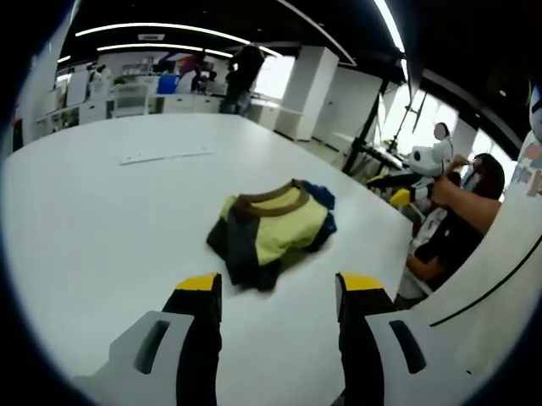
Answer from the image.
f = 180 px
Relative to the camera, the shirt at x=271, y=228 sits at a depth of 10.0 in.
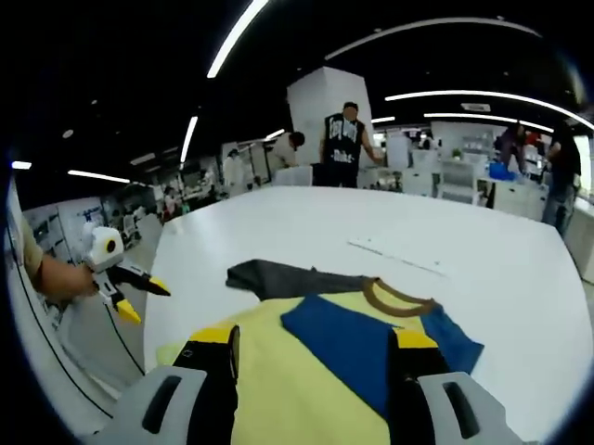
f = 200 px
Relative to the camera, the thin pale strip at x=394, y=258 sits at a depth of 16.4 in.
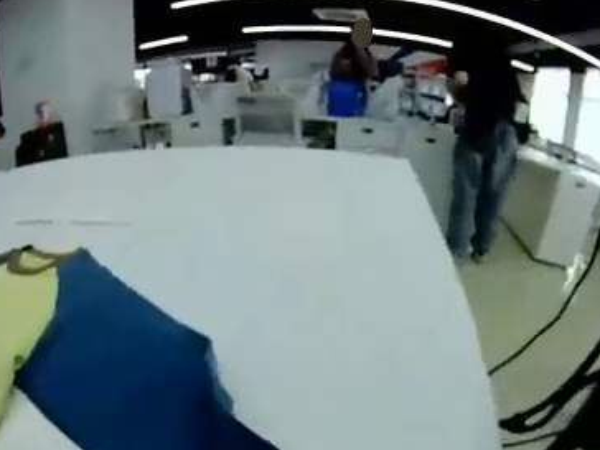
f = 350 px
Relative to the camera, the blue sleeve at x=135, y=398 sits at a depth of 7.3 in.
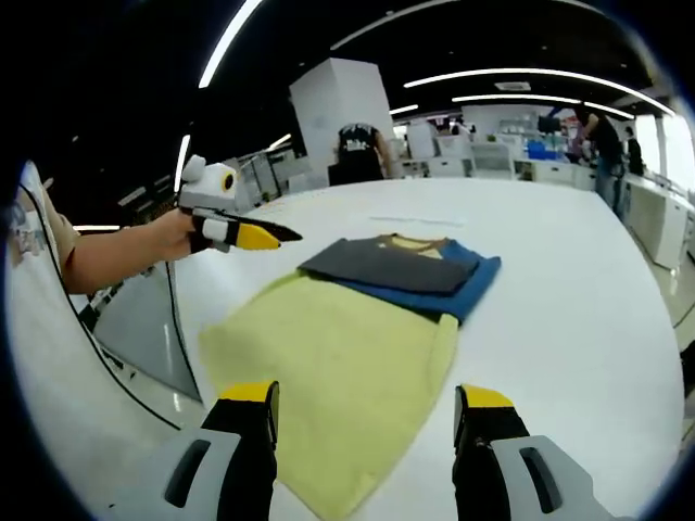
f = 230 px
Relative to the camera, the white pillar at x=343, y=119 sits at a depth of 104.9 in.
